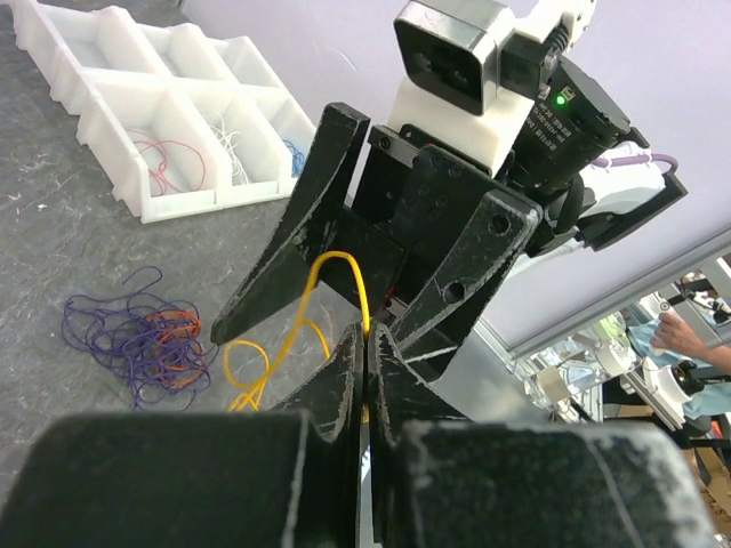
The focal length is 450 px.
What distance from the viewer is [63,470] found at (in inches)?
1.22

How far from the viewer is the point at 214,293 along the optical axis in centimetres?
56.2

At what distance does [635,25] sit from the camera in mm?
635

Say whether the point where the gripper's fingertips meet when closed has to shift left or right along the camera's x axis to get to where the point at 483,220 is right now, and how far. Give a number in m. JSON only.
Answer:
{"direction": "right", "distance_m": 0.047}

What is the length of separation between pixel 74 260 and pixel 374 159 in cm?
40.6

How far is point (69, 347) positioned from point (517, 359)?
0.79 meters

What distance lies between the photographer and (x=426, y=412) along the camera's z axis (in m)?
0.08

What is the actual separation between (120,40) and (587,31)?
0.68 metres

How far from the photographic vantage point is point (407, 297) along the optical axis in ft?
0.77

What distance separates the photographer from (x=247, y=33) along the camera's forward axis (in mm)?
886

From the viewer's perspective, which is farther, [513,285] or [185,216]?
[513,285]

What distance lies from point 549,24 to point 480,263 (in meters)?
0.09

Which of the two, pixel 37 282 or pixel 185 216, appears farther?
pixel 185 216

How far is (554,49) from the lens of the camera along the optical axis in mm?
166

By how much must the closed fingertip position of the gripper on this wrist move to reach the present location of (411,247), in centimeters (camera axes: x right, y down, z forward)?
(2.1, -3.3, 6.9)

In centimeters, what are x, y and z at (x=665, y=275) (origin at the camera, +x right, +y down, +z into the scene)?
(49.6, 0.1, 75.2)

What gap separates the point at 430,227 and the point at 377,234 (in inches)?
1.19

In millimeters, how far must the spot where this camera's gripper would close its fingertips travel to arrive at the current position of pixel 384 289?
85

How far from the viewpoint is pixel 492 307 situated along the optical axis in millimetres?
924

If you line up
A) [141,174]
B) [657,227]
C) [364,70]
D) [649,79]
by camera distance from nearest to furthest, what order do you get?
[141,174] → [649,79] → [657,227] → [364,70]

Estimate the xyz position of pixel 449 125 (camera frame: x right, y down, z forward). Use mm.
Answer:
(35, -69, 204)

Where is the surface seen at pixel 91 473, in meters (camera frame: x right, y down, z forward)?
(-0.020, 0.014, 0.031)

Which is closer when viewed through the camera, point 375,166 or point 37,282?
point 375,166

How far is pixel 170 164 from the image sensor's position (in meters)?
0.62

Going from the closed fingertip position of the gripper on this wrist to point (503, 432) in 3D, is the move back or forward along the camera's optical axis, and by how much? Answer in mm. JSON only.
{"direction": "back", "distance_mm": 114}

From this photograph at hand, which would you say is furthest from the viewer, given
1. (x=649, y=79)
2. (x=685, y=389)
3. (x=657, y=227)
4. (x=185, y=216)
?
(x=685, y=389)

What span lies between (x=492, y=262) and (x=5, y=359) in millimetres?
433
